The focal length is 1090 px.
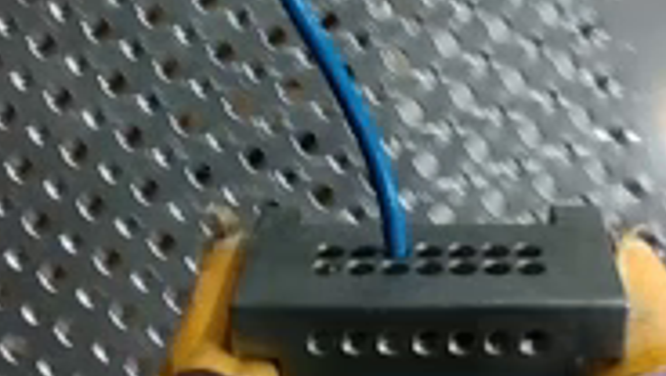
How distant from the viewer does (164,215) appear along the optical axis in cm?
39.8

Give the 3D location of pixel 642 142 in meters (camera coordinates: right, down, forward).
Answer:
(0.113, -0.016, 0.393)

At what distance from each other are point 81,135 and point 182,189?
41mm

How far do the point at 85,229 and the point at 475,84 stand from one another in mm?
150

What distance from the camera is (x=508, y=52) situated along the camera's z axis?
39.3cm

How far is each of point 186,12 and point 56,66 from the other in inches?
1.98

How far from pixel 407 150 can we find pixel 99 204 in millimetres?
113

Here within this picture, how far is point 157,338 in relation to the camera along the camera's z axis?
1.315ft

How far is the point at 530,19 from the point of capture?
1.286 ft

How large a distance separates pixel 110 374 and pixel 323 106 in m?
0.122

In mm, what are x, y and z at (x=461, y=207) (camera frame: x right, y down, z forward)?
(47, 7, 396)

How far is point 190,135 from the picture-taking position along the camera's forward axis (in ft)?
1.303

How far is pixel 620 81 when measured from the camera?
1.286 ft

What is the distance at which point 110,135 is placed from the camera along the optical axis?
0.398m

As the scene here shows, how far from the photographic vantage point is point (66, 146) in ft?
1.311

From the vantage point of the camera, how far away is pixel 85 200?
400 mm

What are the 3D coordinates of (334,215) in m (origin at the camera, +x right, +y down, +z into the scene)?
(0.001, 0.010, 0.397)

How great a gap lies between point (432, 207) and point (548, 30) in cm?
7.8
